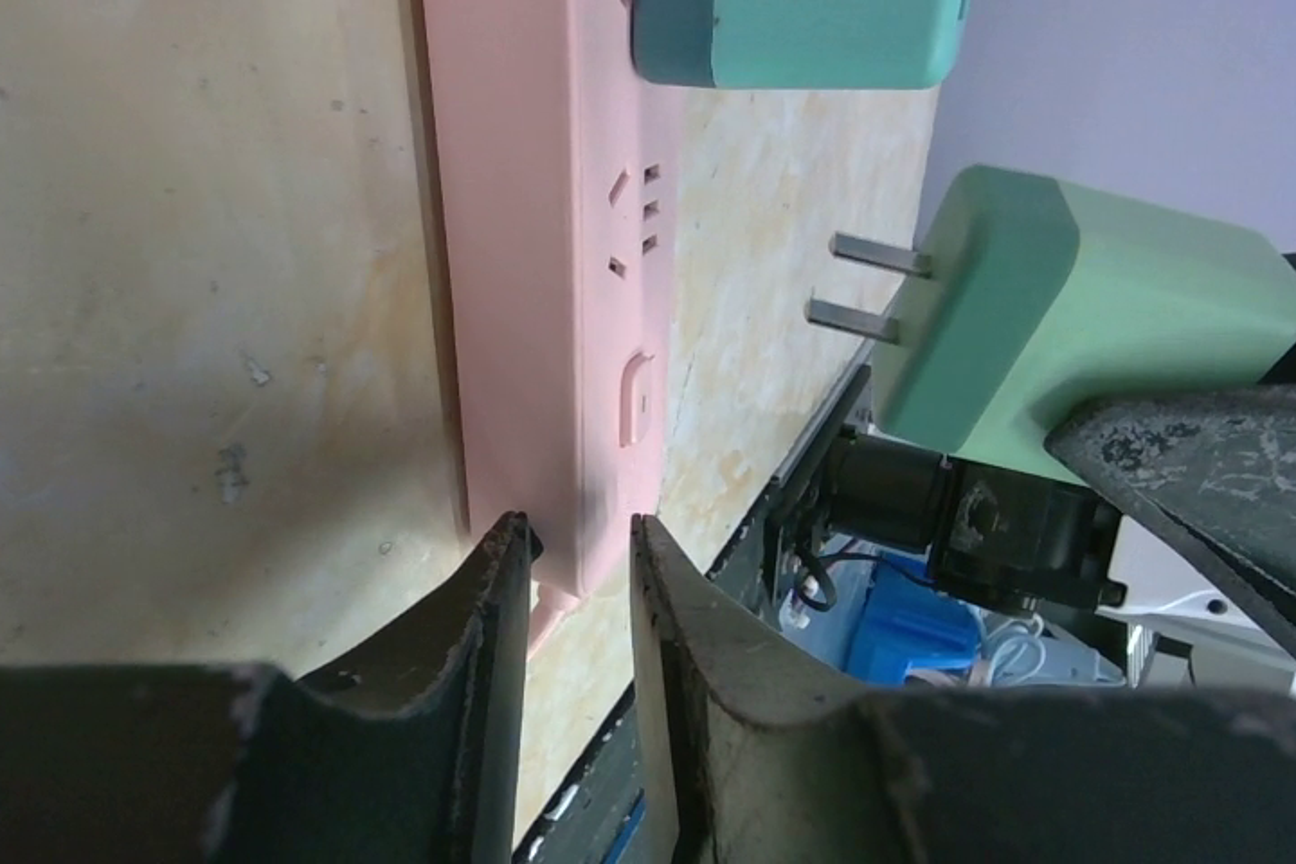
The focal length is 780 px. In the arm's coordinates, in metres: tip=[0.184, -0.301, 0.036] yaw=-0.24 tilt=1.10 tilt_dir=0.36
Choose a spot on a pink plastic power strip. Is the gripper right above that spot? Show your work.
Pink plastic power strip: pixel (553, 126)
Going straight down, the gripper lands at: (579, 532)
Error right in the picture ≈ -0.012 m
Error up in the picture ≈ 0.072 m
Picture right, in the arm's axes = (cos(yaw), sin(yaw)) = (cos(-0.24), sin(-0.24)) = (0.971, -0.238)
Picture up, in the arm's axes = (-sin(yaw), cos(yaw)) = (0.238, 0.971)
Move = error right × picture right + error up × picture up = -0.012 × (0.971, -0.238) + 0.072 × (0.238, 0.971) = (0.005, 0.073) m
Goal = tip + move = (0.184, -0.301) + (0.005, 0.073) = (0.189, -0.228) m
Length of the move = √(0.005² + 0.073²) = 0.073 m
Lined up (within 0.02 m)? 0.073 ≥ 0.02, so no
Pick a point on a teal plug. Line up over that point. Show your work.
Teal plug: pixel (708, 44)
Going straight down, the gripper lands at: (579, 532)
Error right in the picture ≈ 0.001 m
Error up in the picture ≈ 0.084 m
Picture right, in the arm's axes = (cos(yaw), sin(yaw)) = (cos(-0.24), sin(-0.24)) = (0.971, -0.238)
Picture up, in the arm's axes = (-sin(yaw), cos(yaw)) = (0.238, 0.971)
Move = error right × picture right + error up × picture up = 0.001 × (0.971, -0.238) + 0.084 × (0.238, 0.971) = (0.021, 0.081) m
Goal = tip + move = (0.184, -0.301) + (0.021, 0.081) = (0.205, -0.220) m
Length of the move = √(0.021² + 0.081²) = 0.084 m
Lined up before the move (within 0.02 m)? 0.084 ≥ 0.02, so no
